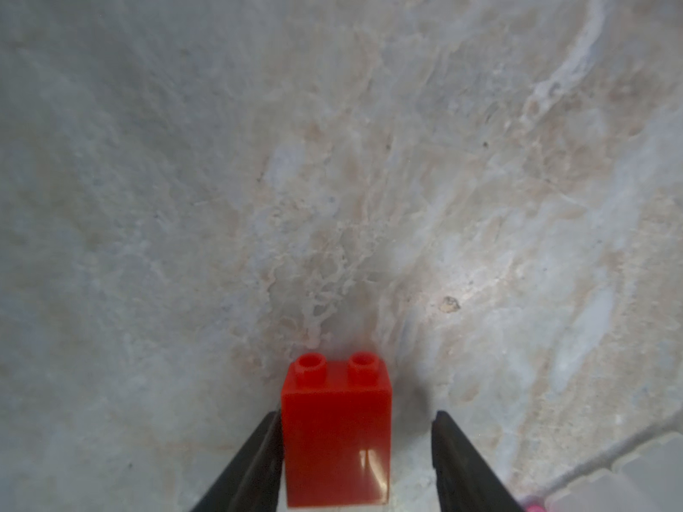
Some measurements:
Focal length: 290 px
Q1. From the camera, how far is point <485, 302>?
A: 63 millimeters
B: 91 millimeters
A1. B: 91 millimeters

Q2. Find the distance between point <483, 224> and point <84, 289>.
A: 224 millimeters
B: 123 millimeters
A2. B: 123 millimeters

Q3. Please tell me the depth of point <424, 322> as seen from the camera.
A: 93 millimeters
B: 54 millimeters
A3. A: 93 millimeters

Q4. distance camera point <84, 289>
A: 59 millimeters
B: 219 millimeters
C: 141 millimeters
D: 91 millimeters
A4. D: 91 millimeters

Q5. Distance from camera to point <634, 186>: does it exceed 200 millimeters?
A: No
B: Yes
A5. A: No

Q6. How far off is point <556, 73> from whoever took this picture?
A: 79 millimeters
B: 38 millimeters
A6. A: 79 millimeters

